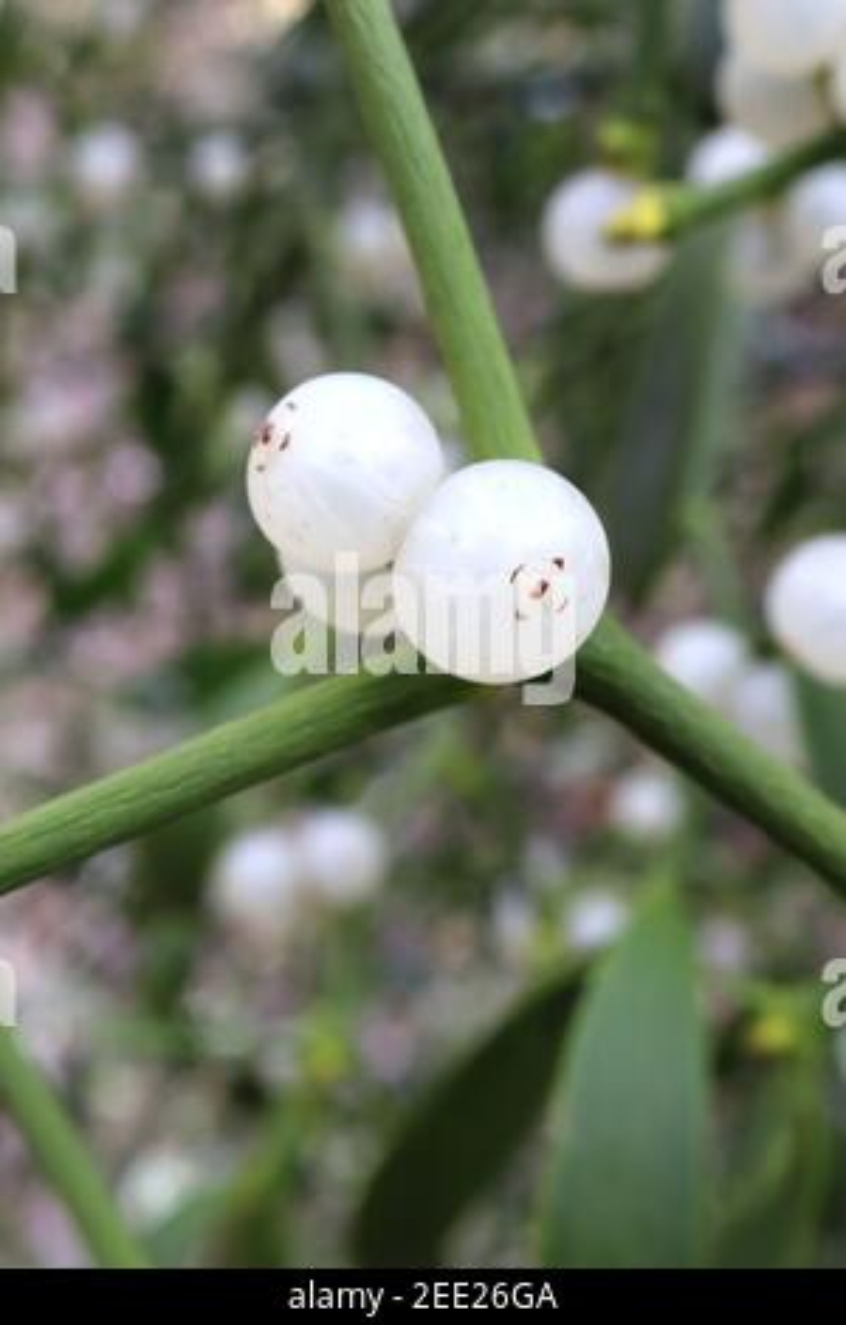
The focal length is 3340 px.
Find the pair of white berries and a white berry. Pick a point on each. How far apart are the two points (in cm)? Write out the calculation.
Pair of white berries: at (430, 528), depth ~ 13.1 cm
White berry: at (503, 573), depth ~ 12.9 cm
Difference in the image plane ~ 0.3 cm
Depth difference = 13.1 - 12.9 = 0.2 cm
Distance = sqrt(difference in the image plane**2 + depth difference**2) = sqrt(0.3**2 + 0.2**2) = 0.4 cm
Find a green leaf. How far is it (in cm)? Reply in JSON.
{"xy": [633, 1109], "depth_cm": 19.9}
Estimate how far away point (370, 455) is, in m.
0.134
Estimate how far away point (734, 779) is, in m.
0.137
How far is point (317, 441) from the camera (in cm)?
13.5
